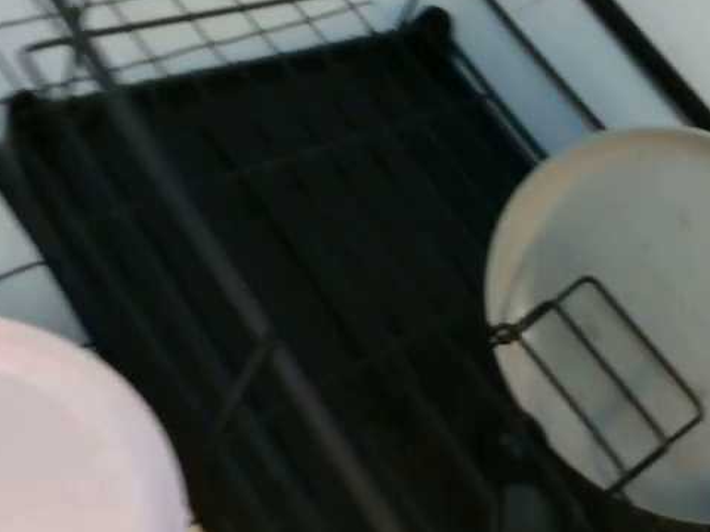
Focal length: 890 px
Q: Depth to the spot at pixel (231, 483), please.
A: 0.402 metres.
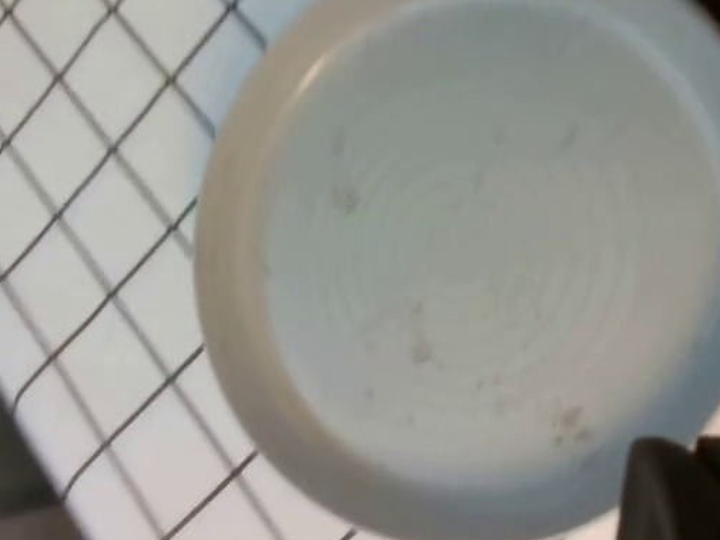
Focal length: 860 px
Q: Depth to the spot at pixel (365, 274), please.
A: 0.344 metres.
